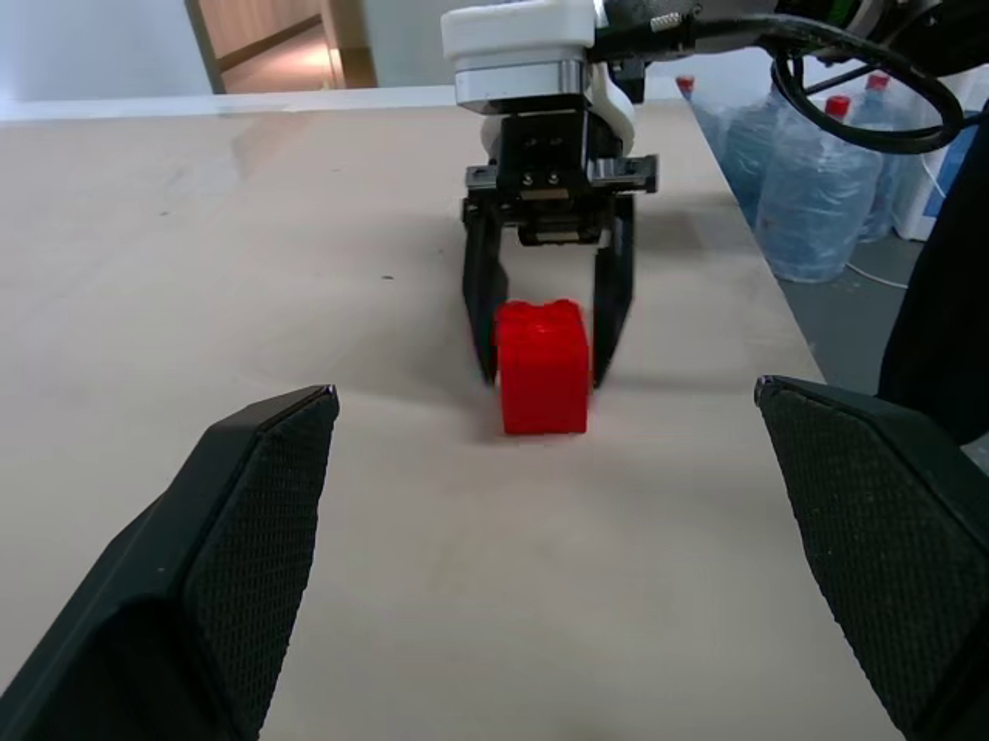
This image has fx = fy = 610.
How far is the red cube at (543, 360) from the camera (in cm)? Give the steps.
True span ≈ 4.9 cm
Endpoints: (542, 303), (546, 434)
Span in the image = √((546 - 542)² + (434 - 303)²) = 131 px
Depth = focal length × true span / span in the image = 610 × 4.9 / 131 = 22.8 cm
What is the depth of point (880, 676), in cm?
7.0
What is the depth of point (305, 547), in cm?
8.4
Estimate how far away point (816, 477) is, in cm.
8.4
